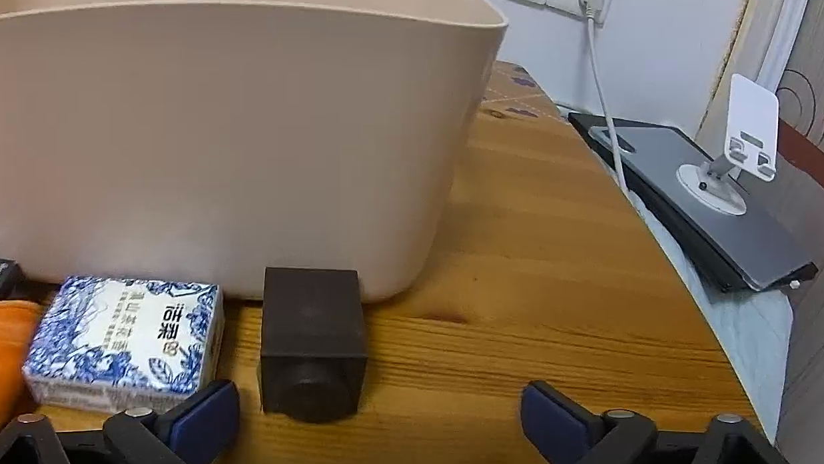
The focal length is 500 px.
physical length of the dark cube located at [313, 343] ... 5cm
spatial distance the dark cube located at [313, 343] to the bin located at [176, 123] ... 8cm
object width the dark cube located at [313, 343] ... 3cm
